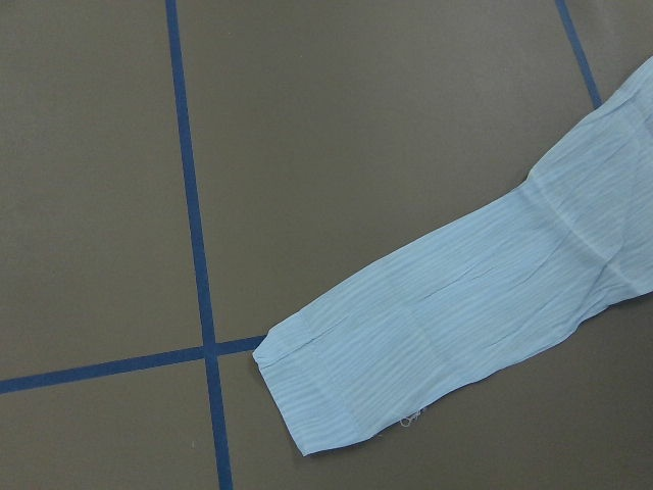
the point at column 95, row 29 further from lens than the point at column 163, row 315
Yes or no?
Yes.

I'm checking: the point at column 401, row 317 further than 700 mm from the camera? Yes or no?
No.

What's the as-the-crow-flies distance from the point at column 163, row 315 to the point at column 350, row 357?
The point at column 163, row 315 and the point at column 350, row 357 are 156 mm apart.

At what distance from the camera does the point at column 350, row 357 appear?
In camera coordinates, the point at column 350, row 357 has a depth of 388 mm.

